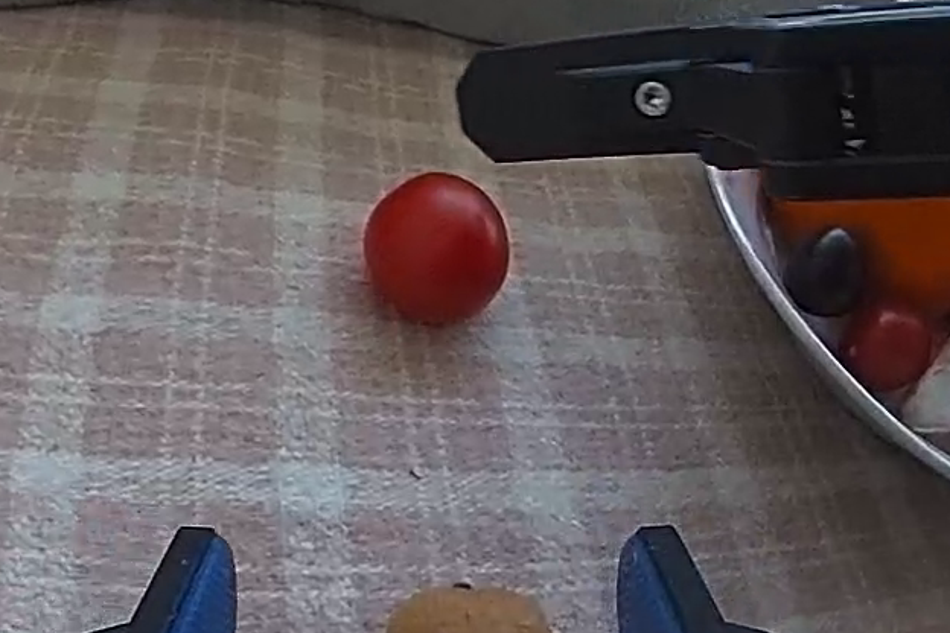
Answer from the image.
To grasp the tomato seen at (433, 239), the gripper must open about 3.2 cm.
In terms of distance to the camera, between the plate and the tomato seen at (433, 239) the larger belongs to the plate.
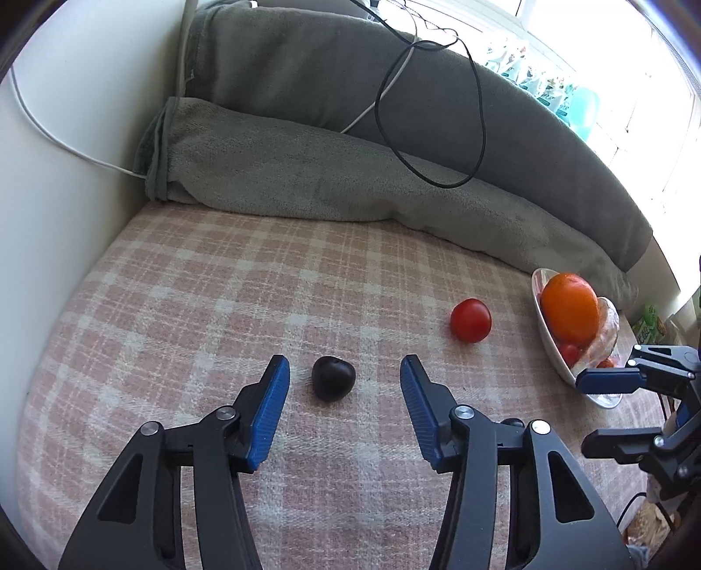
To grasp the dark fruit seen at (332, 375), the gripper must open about 2.3 cm.
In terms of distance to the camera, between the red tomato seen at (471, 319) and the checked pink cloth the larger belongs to the red tomato.
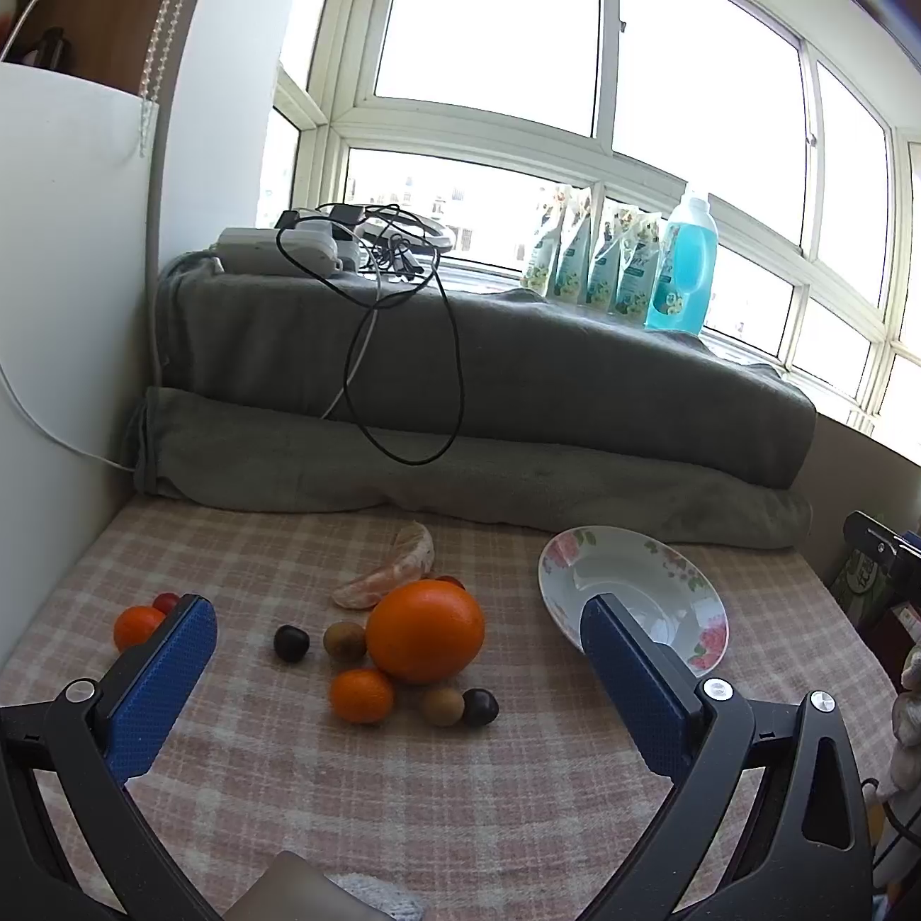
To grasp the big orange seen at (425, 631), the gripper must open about 7.1 cm.
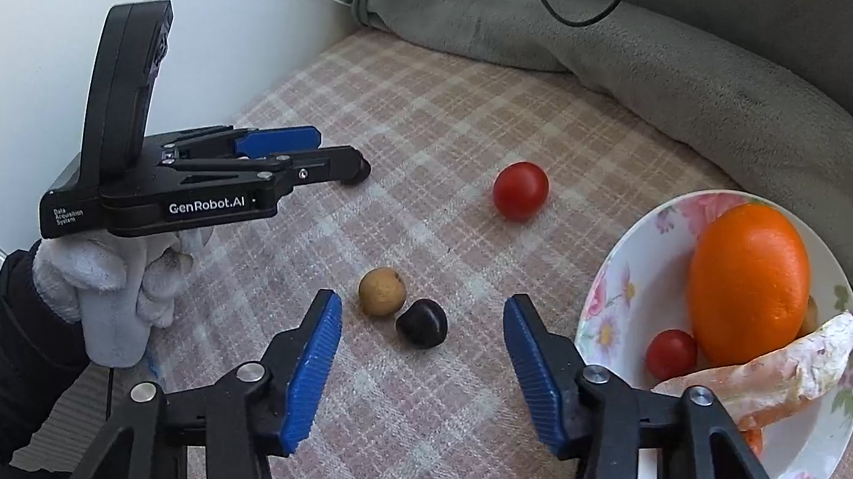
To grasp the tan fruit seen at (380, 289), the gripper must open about 2.4 cm.
